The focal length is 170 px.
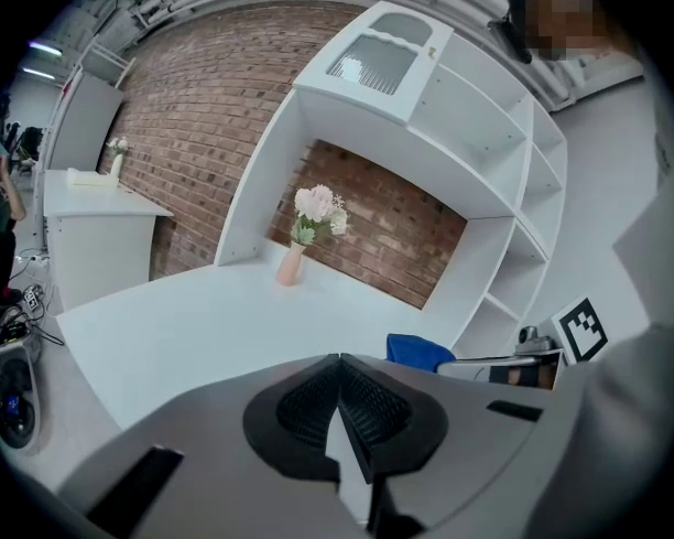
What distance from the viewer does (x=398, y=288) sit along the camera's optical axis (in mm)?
706

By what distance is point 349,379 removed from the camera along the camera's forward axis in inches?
3.71

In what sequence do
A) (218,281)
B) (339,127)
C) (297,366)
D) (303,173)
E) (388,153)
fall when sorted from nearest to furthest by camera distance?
(297,366) → (218,281) → (339,127) → (388,153) → (303,173)

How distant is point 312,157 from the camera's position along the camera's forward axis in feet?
1.97

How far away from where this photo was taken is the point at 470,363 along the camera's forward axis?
135mm

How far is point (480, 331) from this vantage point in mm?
555

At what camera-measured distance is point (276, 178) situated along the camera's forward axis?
1.539ft

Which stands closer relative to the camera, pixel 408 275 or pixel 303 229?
pixel 303 229

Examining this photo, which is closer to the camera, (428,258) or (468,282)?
(468,282)

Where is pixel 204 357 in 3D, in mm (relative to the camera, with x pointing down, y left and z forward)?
(112, 170, 166)

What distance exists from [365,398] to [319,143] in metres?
0.78

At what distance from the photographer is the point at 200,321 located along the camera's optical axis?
0.702 feet

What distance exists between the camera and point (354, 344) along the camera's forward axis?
362 mm

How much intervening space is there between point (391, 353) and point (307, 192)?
0.37 m

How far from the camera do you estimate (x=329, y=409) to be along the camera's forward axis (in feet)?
0.28

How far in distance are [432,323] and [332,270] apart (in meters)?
0.41

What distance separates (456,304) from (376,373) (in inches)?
20.90

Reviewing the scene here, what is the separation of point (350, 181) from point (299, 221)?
34.8 cm

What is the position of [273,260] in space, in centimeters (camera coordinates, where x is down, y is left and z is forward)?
(-3.3, 23.5, 59.7)

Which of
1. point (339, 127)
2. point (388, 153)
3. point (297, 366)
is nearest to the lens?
point (297, 366)

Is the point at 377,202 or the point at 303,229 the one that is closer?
the point at 303,229

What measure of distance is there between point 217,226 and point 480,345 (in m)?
1.26

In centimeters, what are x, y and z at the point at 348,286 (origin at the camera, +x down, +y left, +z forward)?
(6.2, -4.3, 62.1)
